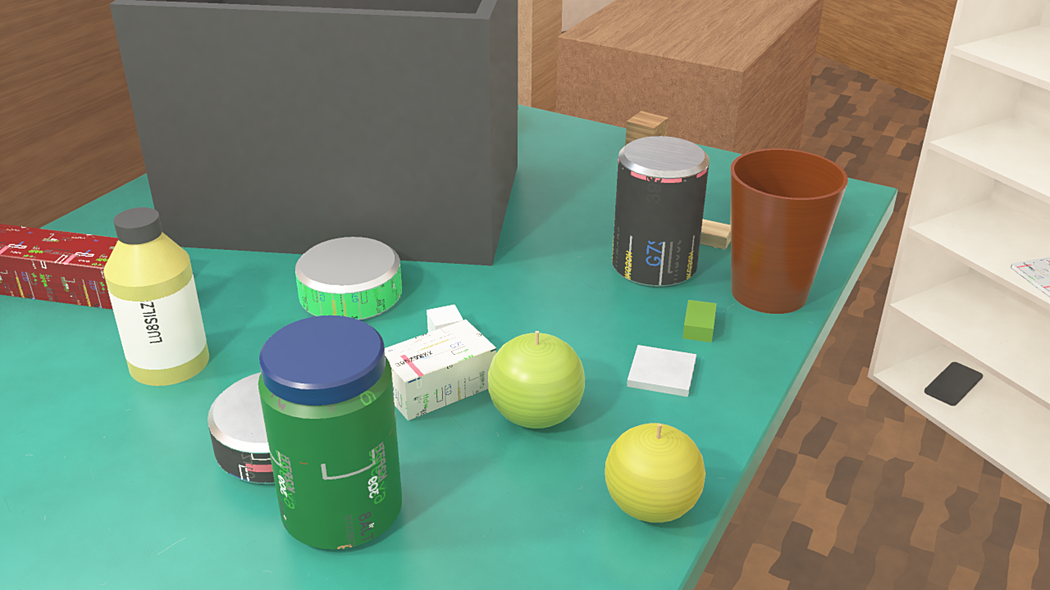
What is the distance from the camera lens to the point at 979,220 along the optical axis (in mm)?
2036

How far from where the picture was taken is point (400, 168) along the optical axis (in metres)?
0.85

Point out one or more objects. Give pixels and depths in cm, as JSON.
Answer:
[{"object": "cup", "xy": [780, 225], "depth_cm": 78.0}, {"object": "jar", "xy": [331, 430], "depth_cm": 56.2}]

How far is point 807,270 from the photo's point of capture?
812 mm

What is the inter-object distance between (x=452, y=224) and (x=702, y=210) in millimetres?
212

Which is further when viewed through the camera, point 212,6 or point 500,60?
point 500,60

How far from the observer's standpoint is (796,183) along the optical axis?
33.22 inches

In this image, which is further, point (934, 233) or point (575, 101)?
point (575, 101)

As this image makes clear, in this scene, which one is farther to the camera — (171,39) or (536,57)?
(536,57)

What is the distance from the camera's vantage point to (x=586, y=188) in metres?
1.02

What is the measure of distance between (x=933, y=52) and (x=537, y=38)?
1484 mm

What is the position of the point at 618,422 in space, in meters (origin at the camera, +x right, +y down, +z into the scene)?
(0.066, 0.090, 0.720)

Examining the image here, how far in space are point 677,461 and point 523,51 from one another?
7.860ft

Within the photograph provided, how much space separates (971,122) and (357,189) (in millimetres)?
1492

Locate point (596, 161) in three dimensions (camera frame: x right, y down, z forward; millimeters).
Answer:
(75, -141, 1073)

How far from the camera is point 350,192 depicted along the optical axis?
870mm

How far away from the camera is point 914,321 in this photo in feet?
6.79

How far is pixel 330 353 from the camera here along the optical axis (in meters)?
0.57
